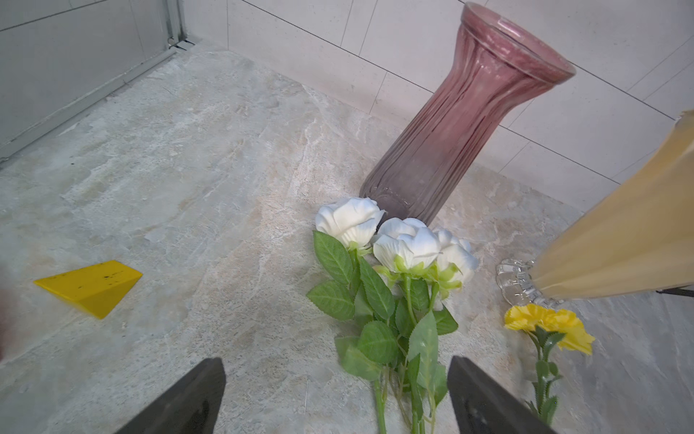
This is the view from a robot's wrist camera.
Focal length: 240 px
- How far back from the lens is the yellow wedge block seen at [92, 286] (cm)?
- 17.2cm
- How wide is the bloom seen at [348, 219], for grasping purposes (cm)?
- 6.0cm
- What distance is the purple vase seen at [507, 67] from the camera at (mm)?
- 184mm
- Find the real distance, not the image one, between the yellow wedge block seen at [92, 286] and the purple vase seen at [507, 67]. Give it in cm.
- 34.0cm
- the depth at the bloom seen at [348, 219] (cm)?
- 25.0cm
